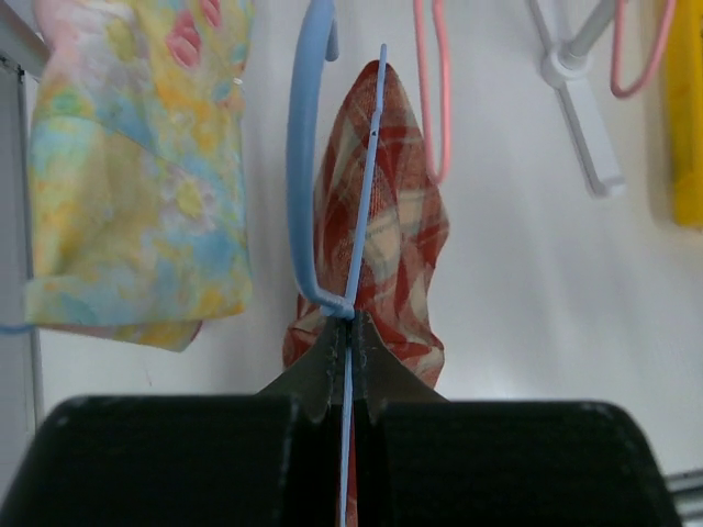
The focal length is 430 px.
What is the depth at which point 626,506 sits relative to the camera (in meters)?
0.030

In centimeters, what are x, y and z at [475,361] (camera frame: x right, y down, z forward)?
(13.8, 12.2, 51.2)

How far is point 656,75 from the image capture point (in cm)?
58.2

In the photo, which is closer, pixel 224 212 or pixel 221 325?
pixel 224 212

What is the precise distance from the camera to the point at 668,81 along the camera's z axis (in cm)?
57.0

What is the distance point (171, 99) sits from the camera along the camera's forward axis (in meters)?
0.258

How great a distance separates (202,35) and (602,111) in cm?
51.6

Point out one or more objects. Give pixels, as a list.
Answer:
- thin blue hanger (357,220)

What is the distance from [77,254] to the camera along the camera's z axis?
18.9 centimetres

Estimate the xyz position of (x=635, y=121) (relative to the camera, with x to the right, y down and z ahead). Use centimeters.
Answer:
(36.5, -18.1, 56.8)

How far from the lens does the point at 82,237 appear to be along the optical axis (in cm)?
19.2

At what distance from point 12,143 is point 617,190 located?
796 millimetres

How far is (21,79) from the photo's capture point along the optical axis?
0.594 metres

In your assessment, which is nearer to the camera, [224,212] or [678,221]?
[224,212]

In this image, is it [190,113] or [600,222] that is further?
[600,222]

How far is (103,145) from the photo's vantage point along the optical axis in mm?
205

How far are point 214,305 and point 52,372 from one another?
0.384m

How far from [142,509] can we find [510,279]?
21.13 inches
